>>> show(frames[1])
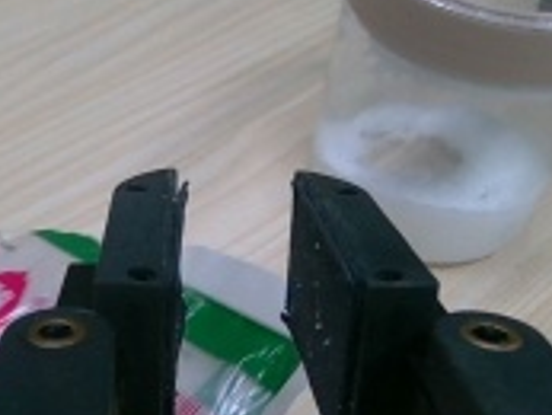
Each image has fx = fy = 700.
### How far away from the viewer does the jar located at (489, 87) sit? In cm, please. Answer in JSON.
{"value_cm": 19.0}

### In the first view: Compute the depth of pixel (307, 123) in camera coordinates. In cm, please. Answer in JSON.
{"value_cm": 28.6}

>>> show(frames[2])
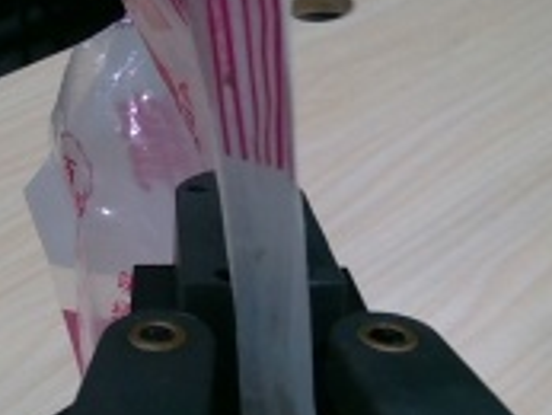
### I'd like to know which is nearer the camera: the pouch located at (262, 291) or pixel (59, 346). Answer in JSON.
{"value": "pouch located at (262, 291)"}

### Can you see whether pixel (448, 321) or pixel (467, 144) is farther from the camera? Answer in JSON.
{"value": "pixel (467, 144)"}

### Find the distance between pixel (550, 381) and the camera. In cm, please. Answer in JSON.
{"value_cm": 28.8}

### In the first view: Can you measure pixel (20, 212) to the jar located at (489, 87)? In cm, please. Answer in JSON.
{"value_cm": 15.5}

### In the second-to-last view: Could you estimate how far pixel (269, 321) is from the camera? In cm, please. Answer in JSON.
{"value_cm": 14.5}

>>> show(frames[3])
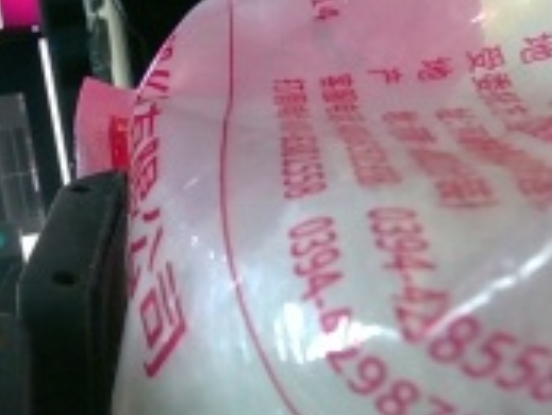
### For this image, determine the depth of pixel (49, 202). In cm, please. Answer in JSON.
{"value_cm": 178.2}

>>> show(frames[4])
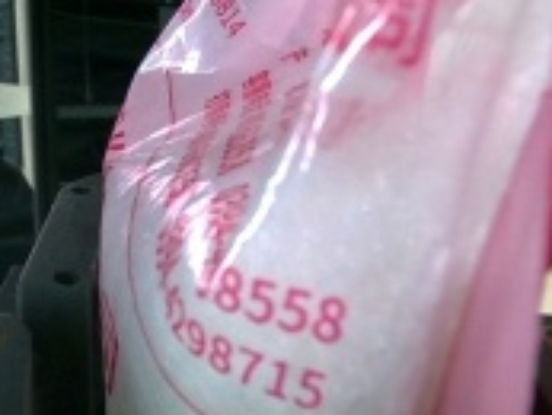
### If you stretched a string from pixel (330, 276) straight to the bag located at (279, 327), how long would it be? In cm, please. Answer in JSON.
{"value_cm": 0.7}

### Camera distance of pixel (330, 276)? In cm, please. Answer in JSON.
{"value_cm": 6.3}

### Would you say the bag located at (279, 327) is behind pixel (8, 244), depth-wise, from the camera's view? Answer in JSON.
{"value": false}

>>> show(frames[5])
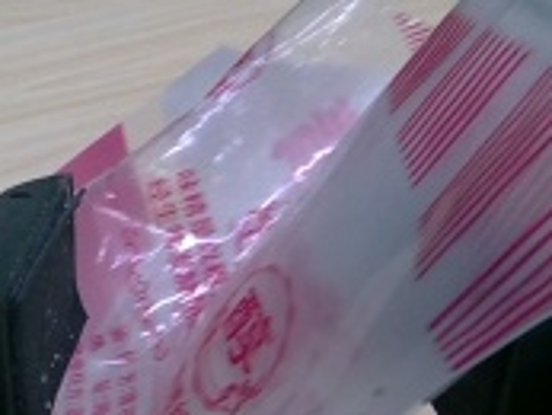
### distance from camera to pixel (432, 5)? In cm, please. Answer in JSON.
{"value_cm": 37.5}

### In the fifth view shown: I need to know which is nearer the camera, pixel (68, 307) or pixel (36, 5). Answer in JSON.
{"value": "pixel (68, 307)"}

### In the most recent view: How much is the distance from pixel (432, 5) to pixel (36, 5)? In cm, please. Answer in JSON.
{"value_cm": 20.9}

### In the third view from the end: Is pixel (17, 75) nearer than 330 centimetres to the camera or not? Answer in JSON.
{"value": true}

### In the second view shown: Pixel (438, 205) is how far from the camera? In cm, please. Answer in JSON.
{"value_cm": 36.5}

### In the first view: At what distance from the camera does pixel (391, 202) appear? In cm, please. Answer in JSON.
{"value_cm": 22.6}

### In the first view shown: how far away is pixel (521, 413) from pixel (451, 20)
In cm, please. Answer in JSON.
{"value_cm": 13.5}

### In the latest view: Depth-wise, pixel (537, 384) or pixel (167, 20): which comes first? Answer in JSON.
{"value": "pixel (537, 384)"}

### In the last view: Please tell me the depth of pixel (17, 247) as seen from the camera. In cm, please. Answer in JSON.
{"value_cm": 8.0}

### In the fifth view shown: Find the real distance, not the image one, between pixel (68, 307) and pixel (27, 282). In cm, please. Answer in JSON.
{"value_cm": 1.7}

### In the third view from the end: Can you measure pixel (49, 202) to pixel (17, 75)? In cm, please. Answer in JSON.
{"value_cm": 34.4}

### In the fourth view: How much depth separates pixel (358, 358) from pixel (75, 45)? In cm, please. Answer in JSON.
{"value_cm": 157.7}

